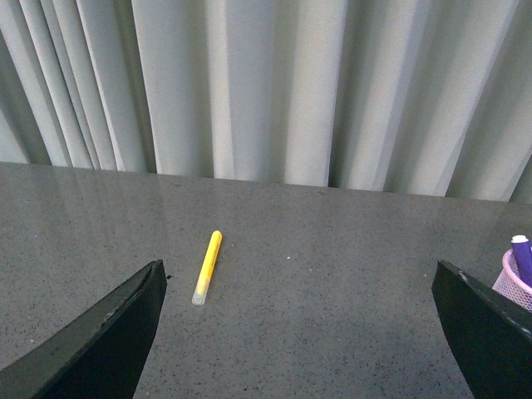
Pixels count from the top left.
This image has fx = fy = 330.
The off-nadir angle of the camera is 60°.
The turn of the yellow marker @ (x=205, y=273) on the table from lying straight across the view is 85°.
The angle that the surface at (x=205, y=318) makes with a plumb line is 90°.
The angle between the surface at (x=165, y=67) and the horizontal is 87°.
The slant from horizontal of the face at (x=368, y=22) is 84°.
